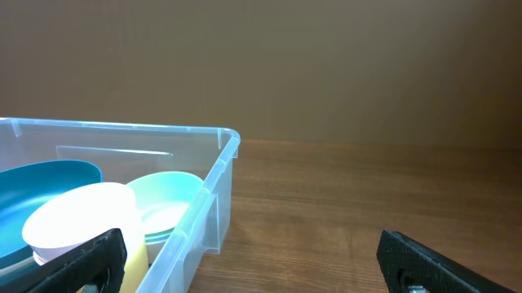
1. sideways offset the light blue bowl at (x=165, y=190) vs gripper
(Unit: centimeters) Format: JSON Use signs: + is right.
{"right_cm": -13.1}
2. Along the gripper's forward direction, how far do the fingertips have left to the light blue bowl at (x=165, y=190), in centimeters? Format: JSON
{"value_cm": 23.8}
